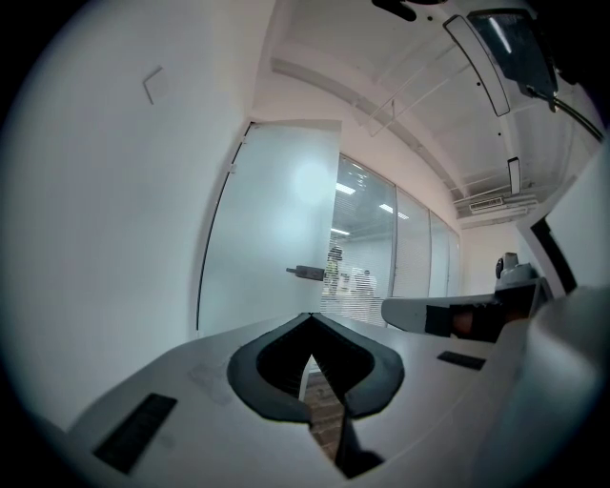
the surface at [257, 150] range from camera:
106 centimeters.
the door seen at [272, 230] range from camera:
93 centimeters.
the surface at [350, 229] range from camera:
142 centimeters.
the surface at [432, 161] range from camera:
226 centimeters.
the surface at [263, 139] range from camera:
107 centimeters.
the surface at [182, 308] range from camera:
73 centimeters.
